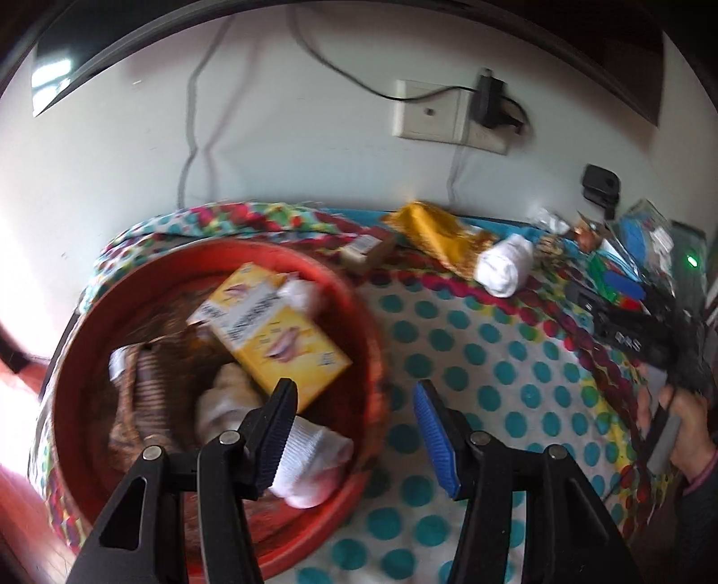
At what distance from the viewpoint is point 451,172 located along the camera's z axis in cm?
36.2

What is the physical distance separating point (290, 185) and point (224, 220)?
0.354 feet

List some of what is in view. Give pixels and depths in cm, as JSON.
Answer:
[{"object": "small brown box", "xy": [368, 252], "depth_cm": 28.4}, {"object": "yellow box", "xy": [274, 335], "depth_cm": 17.9}, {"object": "plugged charger", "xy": [489, 97], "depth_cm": 23.0}, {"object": "rolled white sock", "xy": [505, 265], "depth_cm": 25.0}, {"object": "red round basin", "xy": [364, 315], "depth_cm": 21.4}]

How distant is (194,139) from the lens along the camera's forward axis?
284 millimetres

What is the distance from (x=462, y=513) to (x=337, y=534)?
8.8 cm

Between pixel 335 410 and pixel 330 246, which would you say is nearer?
pixel 335 410

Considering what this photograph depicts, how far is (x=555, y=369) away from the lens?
222mm

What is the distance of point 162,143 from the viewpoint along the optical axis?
10.77 inches

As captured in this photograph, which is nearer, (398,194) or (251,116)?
(251,116)

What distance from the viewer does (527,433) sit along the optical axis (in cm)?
18.2

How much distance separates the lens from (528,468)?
0.061 metres

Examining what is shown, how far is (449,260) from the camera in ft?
0.980

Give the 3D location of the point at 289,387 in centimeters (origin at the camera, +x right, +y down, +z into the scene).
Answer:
(-2.7, 3.1, 10.7)

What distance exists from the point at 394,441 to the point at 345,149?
35.1 cm

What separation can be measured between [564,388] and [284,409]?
0.860 ft

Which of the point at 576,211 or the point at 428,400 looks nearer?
the point at 428,400

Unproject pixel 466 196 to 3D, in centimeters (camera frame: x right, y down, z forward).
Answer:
(17.9, -18.3, 39.3)

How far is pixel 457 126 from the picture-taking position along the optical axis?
0.980ft
